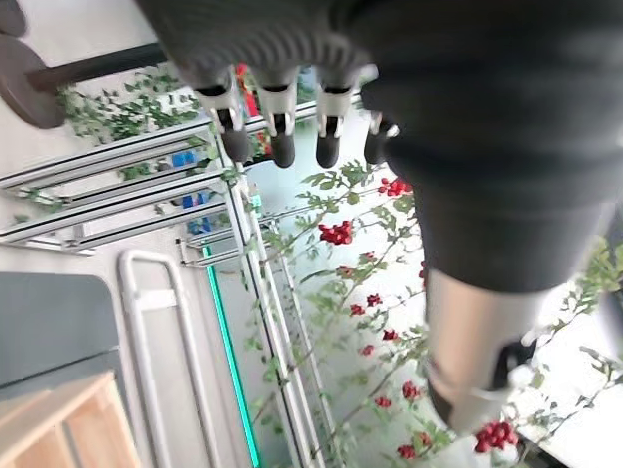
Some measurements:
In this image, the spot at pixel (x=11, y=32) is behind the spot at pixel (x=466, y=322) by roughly 0.927 meters.
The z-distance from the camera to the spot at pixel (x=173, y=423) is 1.388 meters.
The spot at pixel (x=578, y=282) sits 0.804 meters from the camera.
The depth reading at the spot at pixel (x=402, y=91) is 0.069 meters.
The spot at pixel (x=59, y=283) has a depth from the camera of 0.444 meters.
